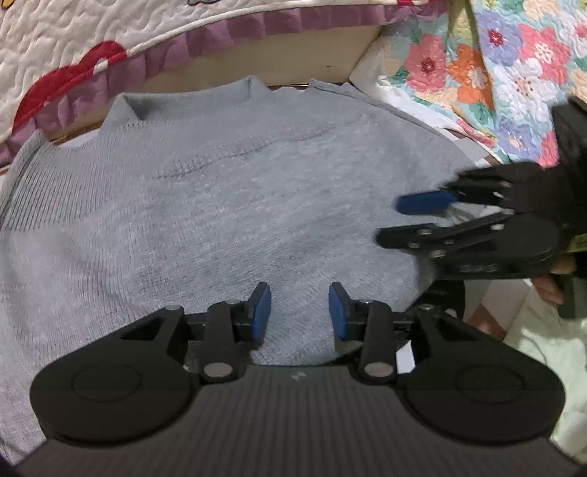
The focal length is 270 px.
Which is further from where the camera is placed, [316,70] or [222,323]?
[316,70]

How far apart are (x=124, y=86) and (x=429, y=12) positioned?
1.979 feet

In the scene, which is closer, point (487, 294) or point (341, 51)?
point (487, 294)

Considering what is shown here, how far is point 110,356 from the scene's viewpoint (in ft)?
0.184

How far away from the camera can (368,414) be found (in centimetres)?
4.6

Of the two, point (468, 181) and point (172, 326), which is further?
point (468, 181)

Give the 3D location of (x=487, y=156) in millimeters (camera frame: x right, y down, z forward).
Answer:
(395, -145, 459)

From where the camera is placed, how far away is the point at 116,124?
238mm

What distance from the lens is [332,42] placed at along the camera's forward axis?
431 millimetres

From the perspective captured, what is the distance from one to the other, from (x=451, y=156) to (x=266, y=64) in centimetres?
32.0

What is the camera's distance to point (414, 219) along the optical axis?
0.225 metres

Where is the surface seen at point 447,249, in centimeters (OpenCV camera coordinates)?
(8.9, 1.3, 14.6)

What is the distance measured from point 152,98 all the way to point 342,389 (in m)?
0.357

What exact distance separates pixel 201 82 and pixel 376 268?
36.2cm

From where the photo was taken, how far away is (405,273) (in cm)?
18.0

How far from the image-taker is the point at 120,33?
22.6 centimetres

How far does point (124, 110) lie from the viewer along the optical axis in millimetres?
241

